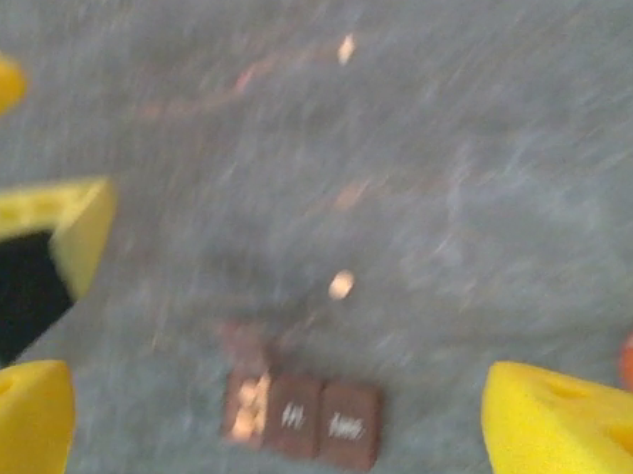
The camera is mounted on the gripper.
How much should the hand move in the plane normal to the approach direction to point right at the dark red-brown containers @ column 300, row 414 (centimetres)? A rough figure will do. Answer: It's 1 cm right and 16 cm down.
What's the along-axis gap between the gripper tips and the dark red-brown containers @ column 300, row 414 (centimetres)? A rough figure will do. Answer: 14 cm along the approach axis.
